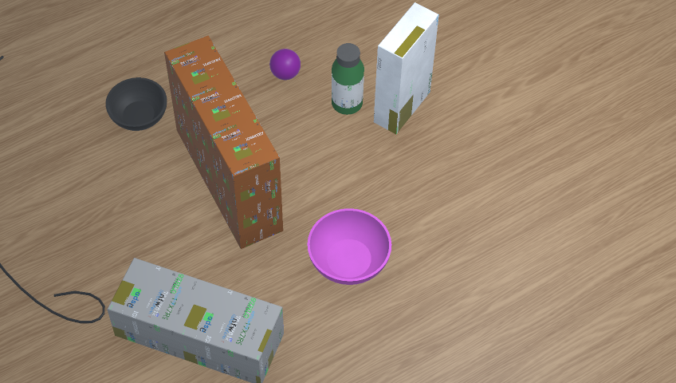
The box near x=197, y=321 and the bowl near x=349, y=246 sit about 0.2 m from each other.
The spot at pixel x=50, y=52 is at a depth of 1.8 m.
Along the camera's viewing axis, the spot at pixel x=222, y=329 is 1.5 m out.
